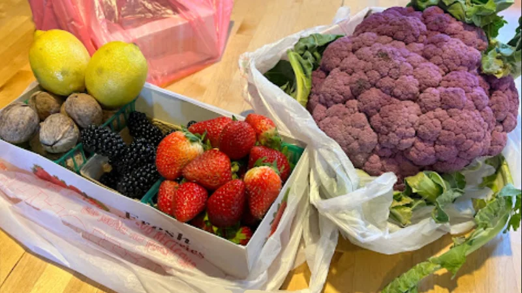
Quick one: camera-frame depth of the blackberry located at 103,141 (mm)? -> 535
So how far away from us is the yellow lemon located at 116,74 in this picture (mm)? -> 565
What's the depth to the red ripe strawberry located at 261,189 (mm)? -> 496
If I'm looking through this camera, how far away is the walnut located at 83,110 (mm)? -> 562
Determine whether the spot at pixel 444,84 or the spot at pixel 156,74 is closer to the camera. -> spot at pixel 444,84
